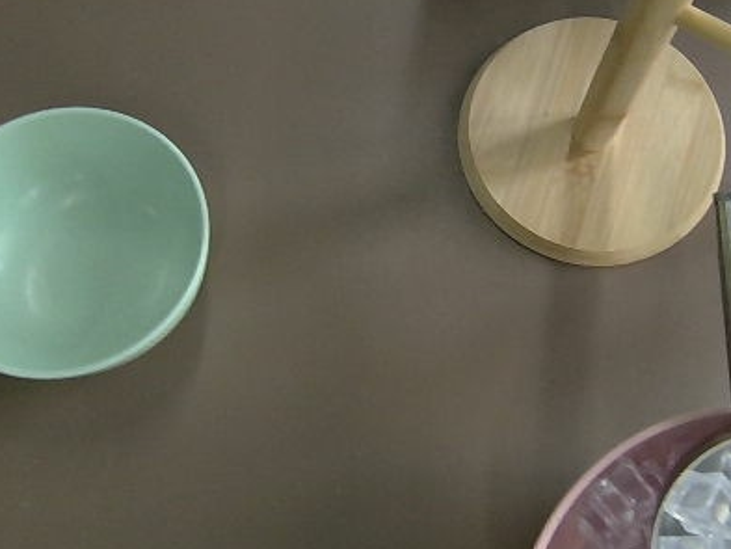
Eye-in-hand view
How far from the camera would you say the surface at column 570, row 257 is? About 45.9 cm
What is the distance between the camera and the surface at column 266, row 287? About 46.3 cm
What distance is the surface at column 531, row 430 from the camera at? About 43.6 cm
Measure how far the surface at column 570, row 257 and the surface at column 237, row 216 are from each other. About 18.2 cm
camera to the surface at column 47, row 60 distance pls About 50.8 cm
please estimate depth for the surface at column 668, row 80 About 48.1 cm
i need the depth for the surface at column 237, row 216 About 47.6 cm
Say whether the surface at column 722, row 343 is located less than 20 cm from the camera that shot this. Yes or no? No
